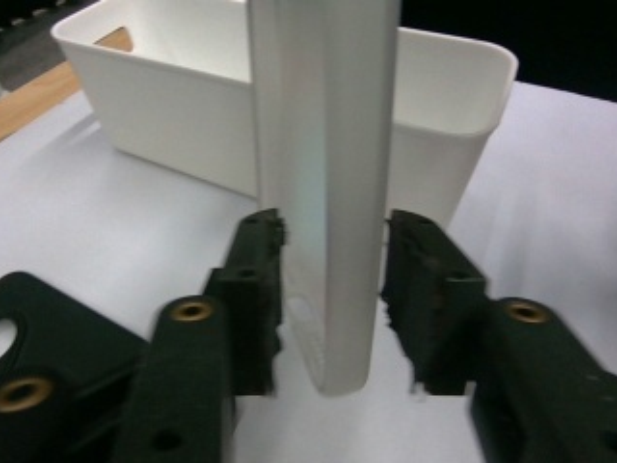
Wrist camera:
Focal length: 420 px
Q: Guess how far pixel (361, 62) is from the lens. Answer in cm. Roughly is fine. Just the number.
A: 6
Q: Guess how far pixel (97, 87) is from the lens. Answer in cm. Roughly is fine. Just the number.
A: 27
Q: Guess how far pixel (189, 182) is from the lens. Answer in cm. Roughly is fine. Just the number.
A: 31
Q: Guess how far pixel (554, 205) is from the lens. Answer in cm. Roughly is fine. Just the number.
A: 29
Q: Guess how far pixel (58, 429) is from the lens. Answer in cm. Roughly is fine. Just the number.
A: 5
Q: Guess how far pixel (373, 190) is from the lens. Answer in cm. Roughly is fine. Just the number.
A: 7
